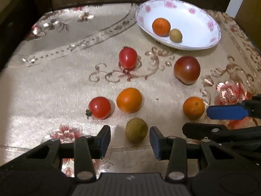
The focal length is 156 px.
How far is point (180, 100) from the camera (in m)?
0.22
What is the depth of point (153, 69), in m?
0.25
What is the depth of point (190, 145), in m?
0.09
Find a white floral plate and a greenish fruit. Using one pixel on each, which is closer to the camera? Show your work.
White floral plate: pixel (208, 17), depth: about 30.0 cm
Greenish fruit: pixel (136, 130), depth: about 17.7 cm
Comparison: 17.7 < 30.0
Closer: greenish fruit
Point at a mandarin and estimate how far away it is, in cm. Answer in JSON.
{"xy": [194, 108], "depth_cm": 19.5}
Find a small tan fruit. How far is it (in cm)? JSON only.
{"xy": [176, 35], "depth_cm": 26.2}
